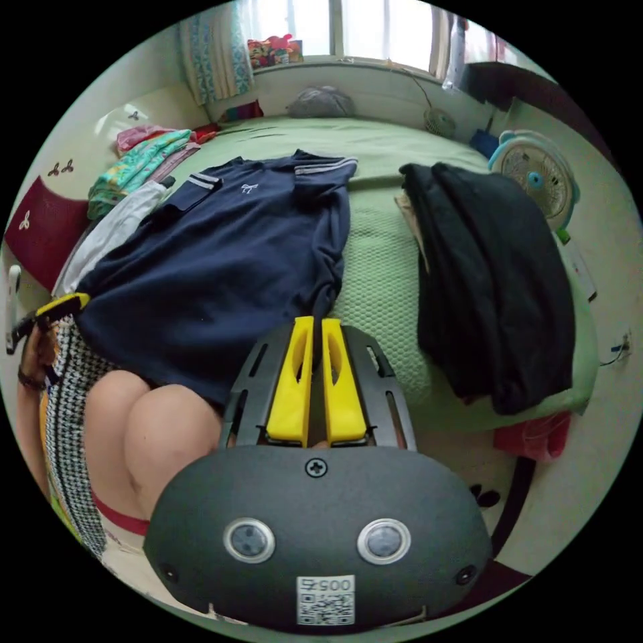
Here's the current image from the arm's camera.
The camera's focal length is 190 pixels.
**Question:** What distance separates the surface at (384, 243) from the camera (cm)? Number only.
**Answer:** 24.0

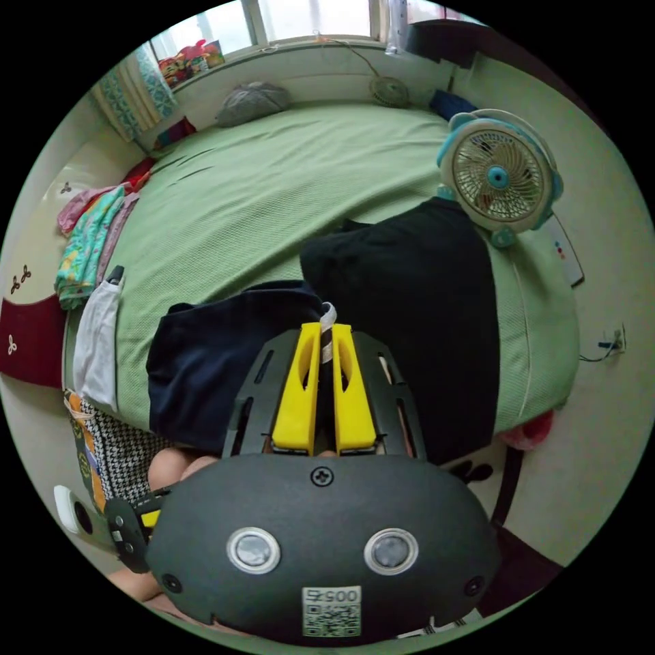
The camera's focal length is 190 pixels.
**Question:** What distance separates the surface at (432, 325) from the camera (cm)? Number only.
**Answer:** 18.4

